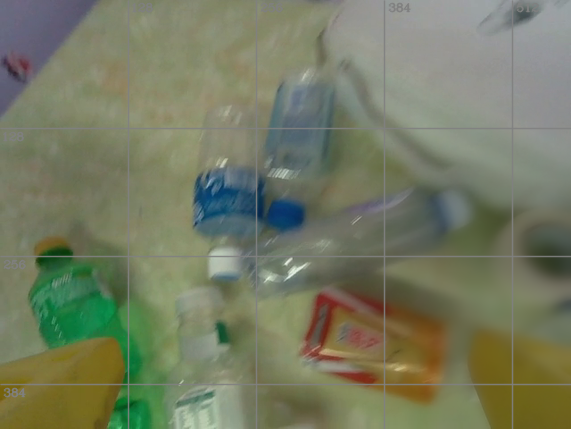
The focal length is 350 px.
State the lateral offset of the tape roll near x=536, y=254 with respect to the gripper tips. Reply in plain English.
The off-center distance of the tape roll near x=536, y=254 from the gripper centerline is 197 mm to the right.
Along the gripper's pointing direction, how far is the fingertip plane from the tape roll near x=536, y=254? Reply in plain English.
Along the tool axis, the tape roll near x=536, y=254 sits beyond the tool tip by 169 mm.
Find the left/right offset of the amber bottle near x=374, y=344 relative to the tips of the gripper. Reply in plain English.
Lining my fingers up with the amber bottle near x=374, y=344 takes a sideways move of 55 mm to the right.
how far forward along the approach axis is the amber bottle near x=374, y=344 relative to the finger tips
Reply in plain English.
The along-axis distance from the fingertips to the amber bottle near x=374, y=344 works out to 101 mm.
